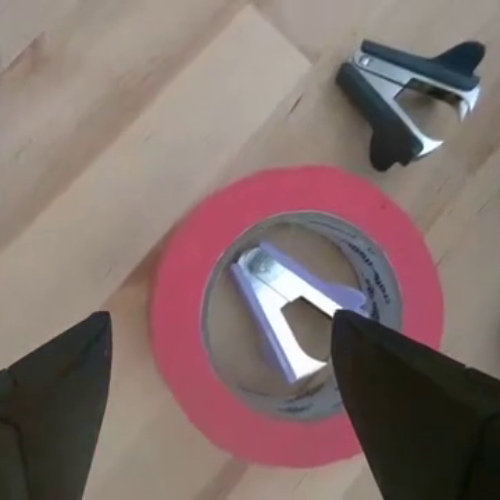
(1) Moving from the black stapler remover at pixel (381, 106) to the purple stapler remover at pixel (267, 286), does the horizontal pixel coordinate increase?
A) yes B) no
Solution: B
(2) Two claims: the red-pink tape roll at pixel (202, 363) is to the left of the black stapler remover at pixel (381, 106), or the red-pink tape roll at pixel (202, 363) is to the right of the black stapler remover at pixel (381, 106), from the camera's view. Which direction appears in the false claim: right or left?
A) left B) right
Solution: B
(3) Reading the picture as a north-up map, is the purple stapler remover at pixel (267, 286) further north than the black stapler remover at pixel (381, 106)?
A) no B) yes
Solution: A
